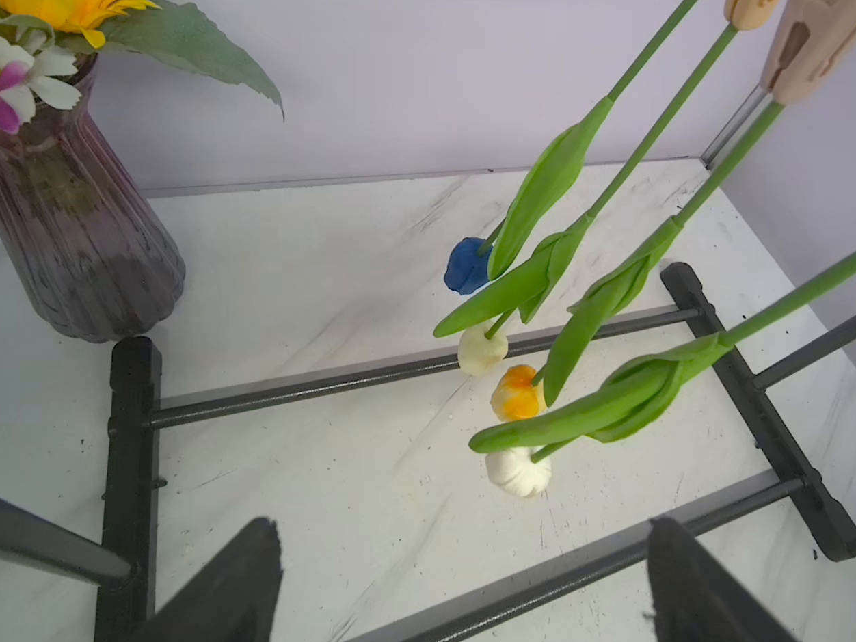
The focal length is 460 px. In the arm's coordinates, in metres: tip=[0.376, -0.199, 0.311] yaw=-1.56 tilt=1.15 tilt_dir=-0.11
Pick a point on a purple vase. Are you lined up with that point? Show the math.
Purple vase: pixel (89, 245)
Spot straight below the gripper: (359, 632)
Error right in the picture ≈ -0.213 m
Error up in the picture ≈ 0.192 m
Picture right, in the arm's axes = (cos(yaw), sin(yaw)) = (cos(-1.56), sin(-1.56)) = (0.011, -1.000)
Picture up, in the arm's axes = (-sin(yaw), cos(yaw)) = (1.000, 0.011)
Move = error right * picture right + error up * picture up = -0.213 * (0.011, -1.000) + 0.192 * (1.000, 0.011) = (0.190, 0.215) m
Target = tip + move = (0.376, -0.199) + (0.190, 0.215) = (0.566, 0.016) m
Distance to move = sqrt(0.190^2 + 0.215^2) = 0.287 m
Lined up (within 0.02 m)? 0.287 >= 0.02, so no
